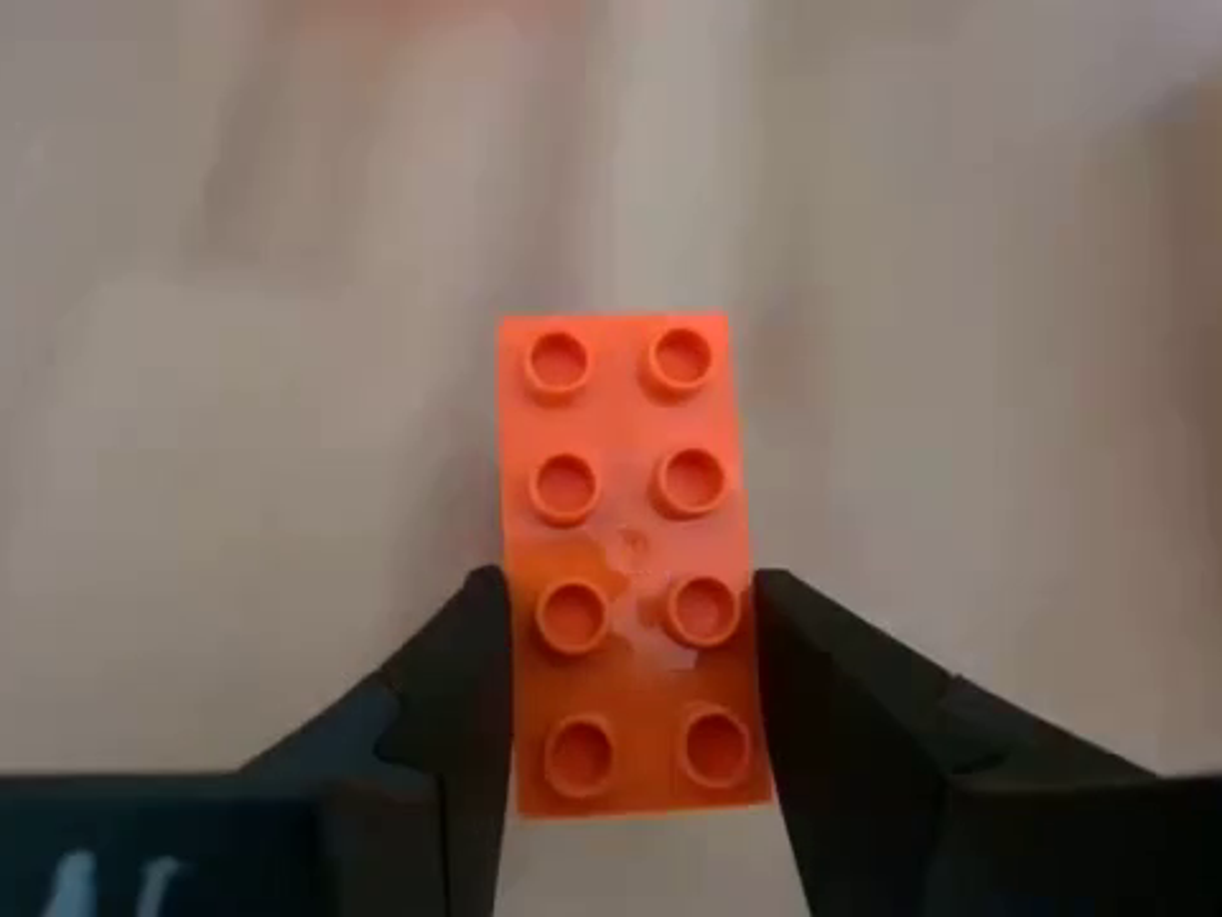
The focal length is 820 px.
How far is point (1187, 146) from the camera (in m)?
0.21
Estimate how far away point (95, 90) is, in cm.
15.8
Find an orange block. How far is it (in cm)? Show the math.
Position in the image: (622, 459)
Edges: (617, 316), (645, 812)
Span in the image = sqrt((645 - 617)^2 + (812 - 316)^2) = 497 px
Physical span ≈ 6.1 cm
Distance = focal length * physical span / span in the image = 820 * 6.1 / 497 = 10.1 cm
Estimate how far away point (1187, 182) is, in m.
0.20
